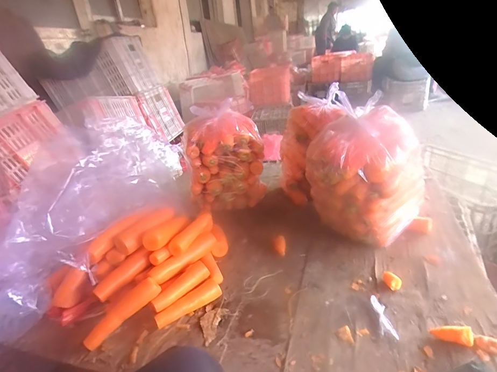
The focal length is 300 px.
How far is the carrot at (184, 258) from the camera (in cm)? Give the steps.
Endpoints: (153, 280), (214, 237)
Real size ~ 17.6 cm
Size in pixels = sqrt((214 - 153)**2 + (280 - 237)**2) = 75 px
Distance from the camera = focal length * real size / size in pixels = 300 * 17.6 / 75 = 70.4 cm
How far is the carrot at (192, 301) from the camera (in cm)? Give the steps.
Endpoints: (157, 326), (218, 284)
Real size ~ 15.8 cm
Size in pixels = sqrt((218 - 157)**2 + (326 - 284)**2) = 74 px
Distance from the camera = focal length * real size / size in pixels = 300 * 15.8 / 74 = 64.1 cm
